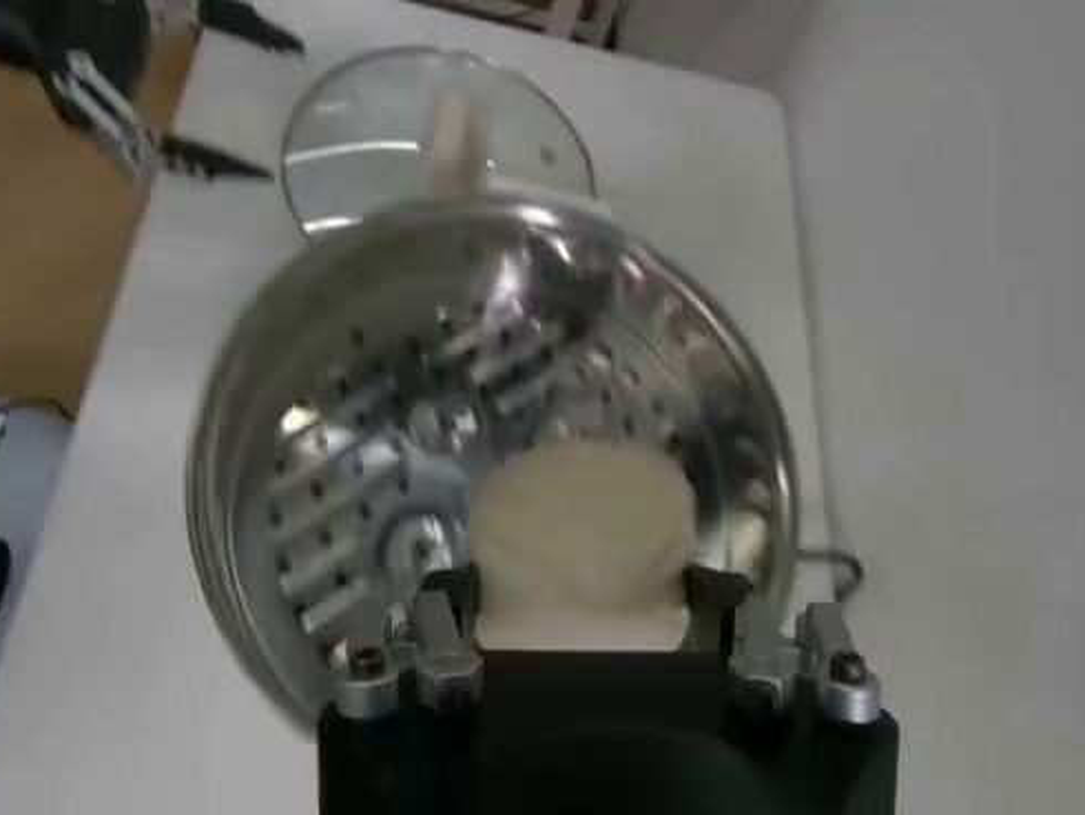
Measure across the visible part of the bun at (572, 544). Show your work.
Actual span ≈ 7.2 cm
Opposite edges: (472, 544), (696, 544)
Span in pixels = 696 − 472 = 224 px
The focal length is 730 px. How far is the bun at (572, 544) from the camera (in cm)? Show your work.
Depth = focal length × actual span ÷ span in pixels = 730 × 7.2 ÷ 224 = 23.5 cm
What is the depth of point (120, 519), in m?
0.50
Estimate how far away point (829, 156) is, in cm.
73.9
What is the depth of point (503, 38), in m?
0.75
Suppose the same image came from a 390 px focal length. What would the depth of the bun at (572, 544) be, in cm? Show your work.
Depth = focal length × actual span ÷ span in pixels = 390 × 7.2 ÷ 224 = 12.5 cm
